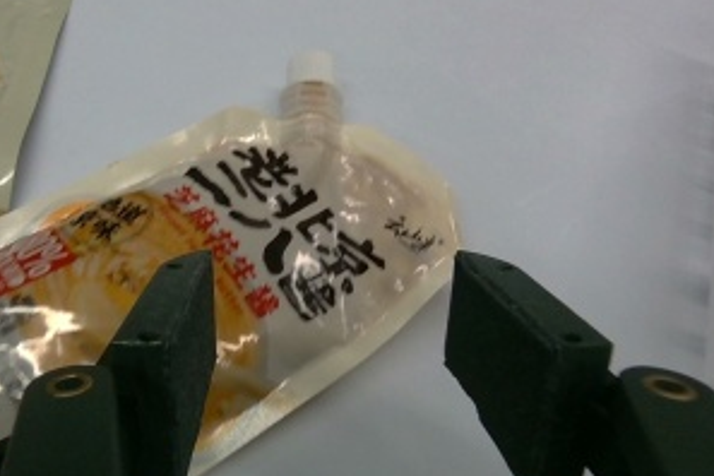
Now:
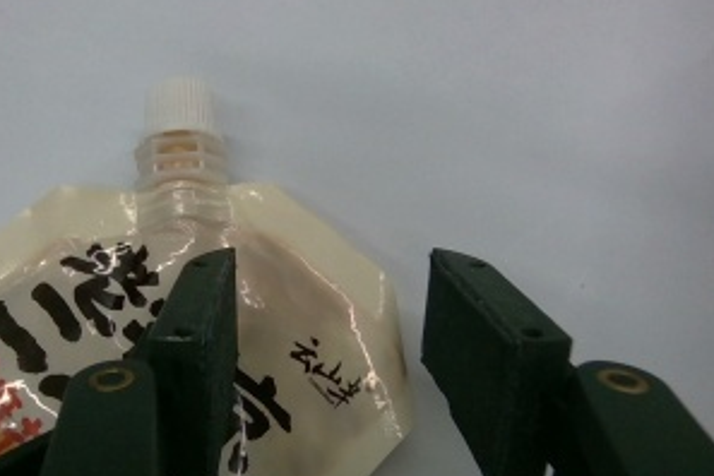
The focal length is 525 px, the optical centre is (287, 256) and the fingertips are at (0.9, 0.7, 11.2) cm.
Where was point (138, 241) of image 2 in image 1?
[281, 149]
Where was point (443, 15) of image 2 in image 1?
[487, 47]
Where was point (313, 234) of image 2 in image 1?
[399, 160]
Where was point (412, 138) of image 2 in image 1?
[462, 118]
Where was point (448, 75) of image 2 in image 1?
[488, 85]
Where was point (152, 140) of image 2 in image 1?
[297, 86]
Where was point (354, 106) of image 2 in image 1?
[425, 92]
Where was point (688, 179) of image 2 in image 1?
[649, 173]
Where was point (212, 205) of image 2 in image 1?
[333, 134]
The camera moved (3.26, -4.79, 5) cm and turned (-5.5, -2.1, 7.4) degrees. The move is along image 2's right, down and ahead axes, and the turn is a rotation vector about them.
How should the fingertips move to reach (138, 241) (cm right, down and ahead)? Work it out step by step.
Match in image 1: (281, 149)
Lens distortion: small
With the camera's turn undone = (281, 149) rotated by (5.5, 2.1, -7.4) degrees = (283, 96)
Disparity in x = 283 - 138 = 145 px
Pixels from centre = 283 - 287 = -4 px
Depth = (focal length · move right - pixels from centre · move ahead) / disparity = (525 · 3.26 - (-4) · 5) / 145 = (1711.5 - (-20)) / 145 = 1731.5 / 145 = 11.9 cm
Right of the camera = (x - centre x) · depth / focal length = (138 - 287) · 11.9 / 525 = -3.4 cm
Down from the camera = (y - centre y) · depth / focal length = (241 - 256) · 11.9 / 525 = -0.3 cm
From the fingertips = (right, down, depth) - fingertips = (-3.4, -0.3, 11.9) - (0.9, 0.7, 11.2) = (-4.3, -1.0, 0.7) cm
Between the fingers? maybe
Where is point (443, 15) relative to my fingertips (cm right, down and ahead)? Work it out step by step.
Match in image 1: (487, 47)
Lens distortion: small
With the camera's turn undone = (487, 47) rotated by (5.5, 2.1, -7.4) degrees = (486, -45)
Disparity in y = -45 - 15 = -60 px
Pixels from centre = -45 - 256 = -301 px
Depth = (focal length · move down - pixels from centre · move ahead) / disparity = (525 · (-4.79) - (-301) · 5) / (-60) = (-2514.75 - (-1505)) / (-60) = -1009.75 / (-60) = 16.8 cm
Right of the camera = (x - centre x) · depth / focal length = (443 - 287) · 16.8 / 525 = 5.0 cm
Down from the camera = (y - centre y) · depth / focal length = (15 - 256) · 16.8 / 525 = -7.7 cm
From the fingertips = (right, down, depth) - fingertips = (5.0, -7.7, 16.8) - (0.9, 0.7, 11.2) = (4.1, -8.4, 5.6) cm
Between the fingers? no
